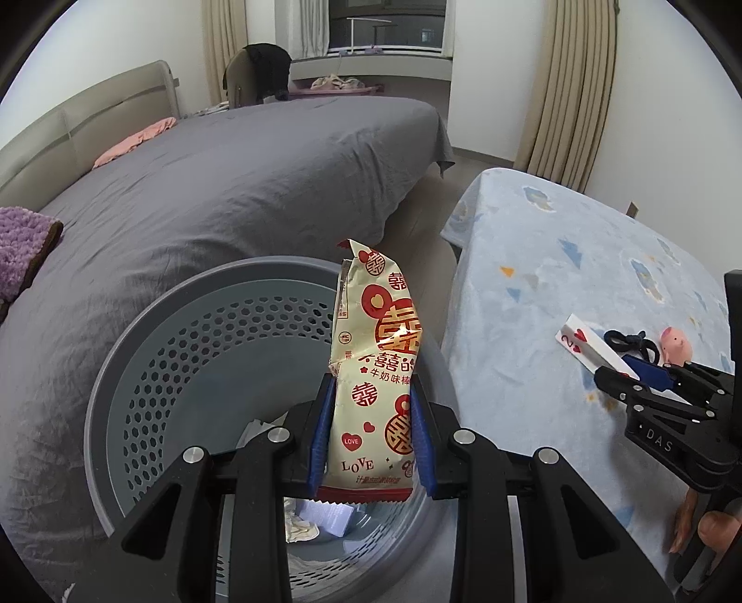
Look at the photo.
the grey cover @ x=232, y=186 / the round grey perforated waste basket @ x=153, y=371 distance: 26.7 centimetres
required jaw opening for the cream snack wrapper: 3.4 centimetres
front-most of the round grey perforated waste basket, the cream snack wrapper: the cream snack wrapper
